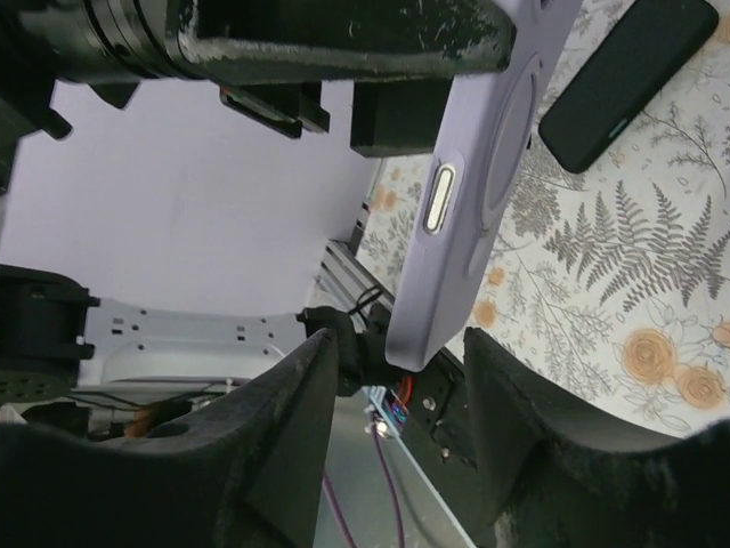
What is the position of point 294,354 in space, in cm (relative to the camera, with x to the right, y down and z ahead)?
(-1.6, 1.9, 11.8)

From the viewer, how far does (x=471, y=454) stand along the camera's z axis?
1.565ft

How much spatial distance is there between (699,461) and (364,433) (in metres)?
0.655

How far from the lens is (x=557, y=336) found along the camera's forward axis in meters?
0.413

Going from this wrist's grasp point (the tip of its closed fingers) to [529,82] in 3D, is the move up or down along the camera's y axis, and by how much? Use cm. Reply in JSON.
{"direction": "up", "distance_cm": 7.9}

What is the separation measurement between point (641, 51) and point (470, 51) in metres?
0.331

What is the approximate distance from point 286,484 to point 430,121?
6.32 inches

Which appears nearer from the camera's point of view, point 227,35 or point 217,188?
point 227,35

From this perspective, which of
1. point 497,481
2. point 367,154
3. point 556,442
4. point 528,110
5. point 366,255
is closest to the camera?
point 556,442

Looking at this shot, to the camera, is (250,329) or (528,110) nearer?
(528,110)

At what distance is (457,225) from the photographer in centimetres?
13.2

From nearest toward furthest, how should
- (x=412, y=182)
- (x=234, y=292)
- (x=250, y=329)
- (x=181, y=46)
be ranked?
1. (x=181, y=46)
2. (x=250, y=329)
3. (x=412, y=182)
4. (x=234, y=292)

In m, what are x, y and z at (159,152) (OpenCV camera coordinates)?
(-0.277, -0.164, 0.690)

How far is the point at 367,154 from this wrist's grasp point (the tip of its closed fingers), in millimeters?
110

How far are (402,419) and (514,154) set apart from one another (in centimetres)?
48.5

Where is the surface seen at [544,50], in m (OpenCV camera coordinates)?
(0.056, -0.070, 0.150)

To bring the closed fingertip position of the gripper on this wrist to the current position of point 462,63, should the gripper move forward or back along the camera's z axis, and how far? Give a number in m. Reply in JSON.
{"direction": "back", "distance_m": 0.026}

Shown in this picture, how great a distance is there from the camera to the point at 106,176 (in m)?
0.677

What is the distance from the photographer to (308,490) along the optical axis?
10.2 centimetres

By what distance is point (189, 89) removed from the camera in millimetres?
674

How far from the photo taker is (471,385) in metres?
0.122

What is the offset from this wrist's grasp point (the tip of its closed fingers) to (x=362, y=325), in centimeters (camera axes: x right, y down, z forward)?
(-1.4, 5.3, 54.7)

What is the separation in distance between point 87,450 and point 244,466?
2.7 centimetres

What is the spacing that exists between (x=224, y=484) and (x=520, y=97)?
0.132 m

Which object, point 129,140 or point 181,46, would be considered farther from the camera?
point 129,140

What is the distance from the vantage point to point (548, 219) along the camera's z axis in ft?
1.443

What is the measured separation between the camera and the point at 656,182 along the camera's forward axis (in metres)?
0.353
